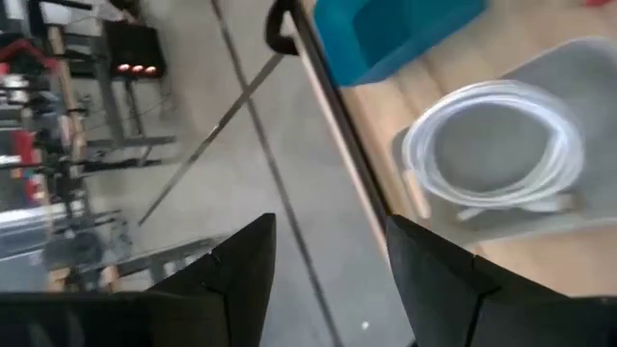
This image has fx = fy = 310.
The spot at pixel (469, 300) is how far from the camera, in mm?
around 61 millimetres
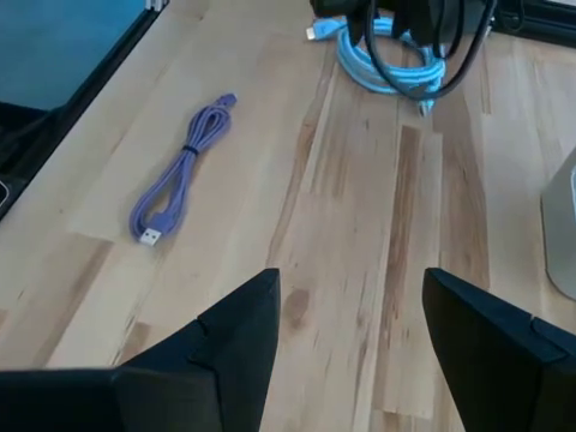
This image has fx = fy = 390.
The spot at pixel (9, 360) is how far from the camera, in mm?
around 274 millimetres
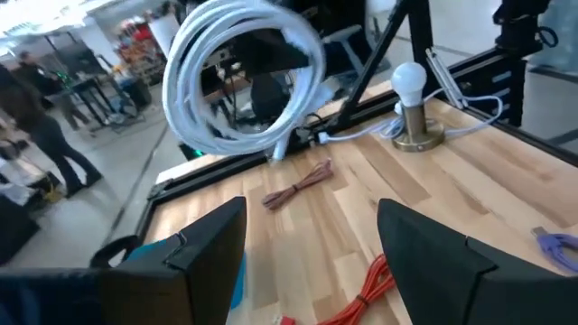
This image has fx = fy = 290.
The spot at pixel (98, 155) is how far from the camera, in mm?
around 4443 millimetres
